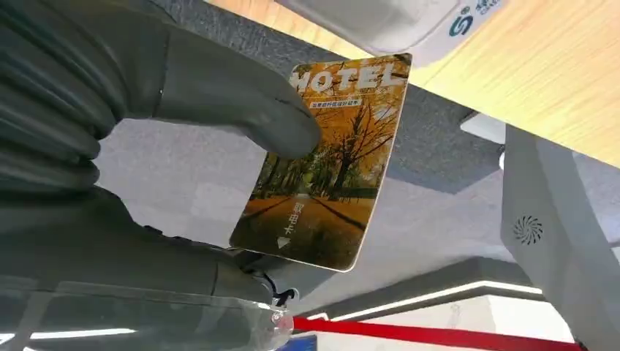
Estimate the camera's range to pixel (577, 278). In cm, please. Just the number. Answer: 84.9
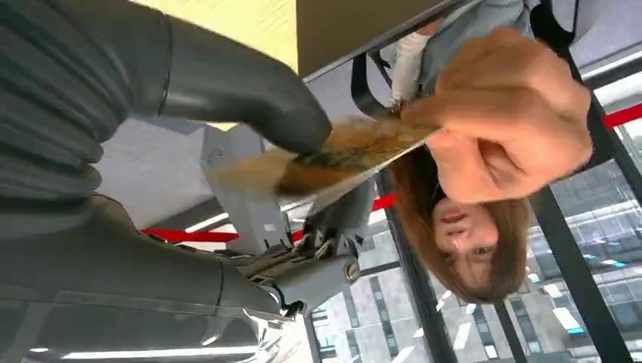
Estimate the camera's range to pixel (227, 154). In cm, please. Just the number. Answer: 139.5
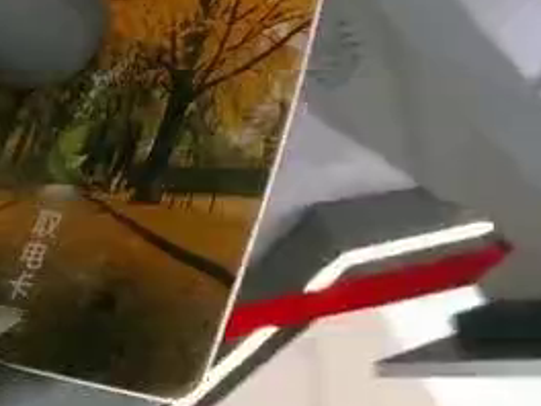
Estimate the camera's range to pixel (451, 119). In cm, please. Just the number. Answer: 117.9
